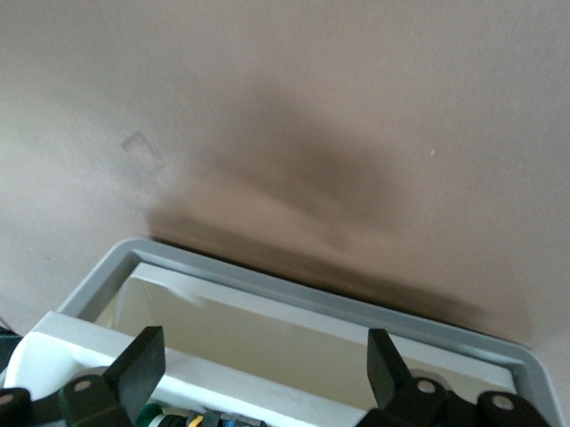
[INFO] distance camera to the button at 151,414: 7 inches
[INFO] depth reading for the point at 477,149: 6 inches
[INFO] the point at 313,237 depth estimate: 8 inches
